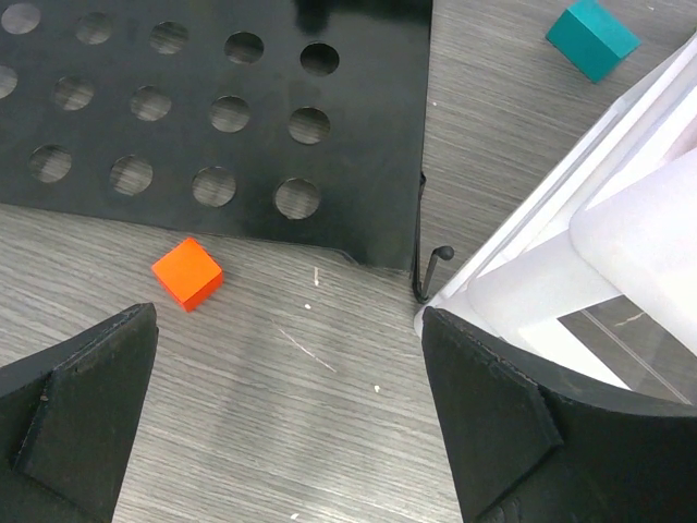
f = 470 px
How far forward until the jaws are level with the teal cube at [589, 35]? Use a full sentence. Moving straight along its axis, the tool tip reaches the level of the teal cube at [589, 35] after 23 cm.
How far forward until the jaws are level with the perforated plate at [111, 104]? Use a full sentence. Moving straight along its axis, the tool tip reaches the level of the perforated plate at [111, 104] after 16 cm.
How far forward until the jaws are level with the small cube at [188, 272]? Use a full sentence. Moving straight along its axis, the tool tip reaches the level of the small cube at [188, 272] after 6 cm.
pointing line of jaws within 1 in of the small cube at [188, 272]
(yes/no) No.
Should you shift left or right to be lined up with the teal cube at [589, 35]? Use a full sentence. From the hand's current position, the teal cube at [589, 35] is to the right.
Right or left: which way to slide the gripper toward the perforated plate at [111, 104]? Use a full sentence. With the gripper as reference, the perforated plate at [111, 104] sits to the left.
